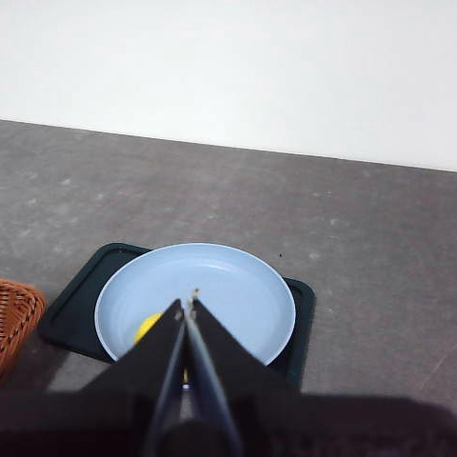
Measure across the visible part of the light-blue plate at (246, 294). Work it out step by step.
Physical span ≈ 19.6 cm
Opposite edges: (98, 299), (294, 305)
Apparent span = √((294 − 98)² + (305 − 299)²) = 196 px
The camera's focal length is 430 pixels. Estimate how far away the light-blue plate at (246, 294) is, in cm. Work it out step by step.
Depth = focal length × physical span ÷ apparent span = 430 × 19.6 ÷ 196 = 43.0 cm
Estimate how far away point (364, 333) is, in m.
0.431
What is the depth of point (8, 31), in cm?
81.7
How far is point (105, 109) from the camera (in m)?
0.842
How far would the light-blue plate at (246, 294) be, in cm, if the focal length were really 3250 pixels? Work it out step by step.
Depth = focal length × physical span ÷ apparent span = 3250 × 19.6 ÷ 196 = 325.0 cm
